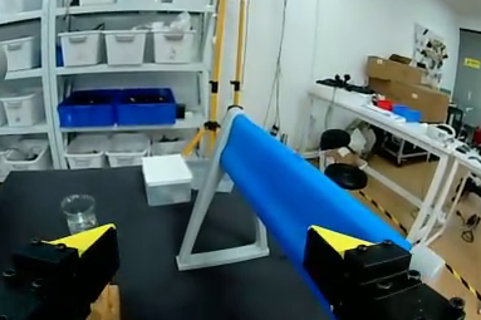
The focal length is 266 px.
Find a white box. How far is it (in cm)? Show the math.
Location: (167, 181)
Edge pixels: (144, 182), (192, 177)
Span in pixels = √((192 - 144)² + (182 - 177)²) = 48 px
Actual span ≈ 10.6 cm
Distance from the camera = focal length × actual span / span in pixels = 266 × 10.6 / 48 = 58.7 cm
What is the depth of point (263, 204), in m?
0.233
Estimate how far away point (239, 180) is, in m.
0.287
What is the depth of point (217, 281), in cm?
38.5
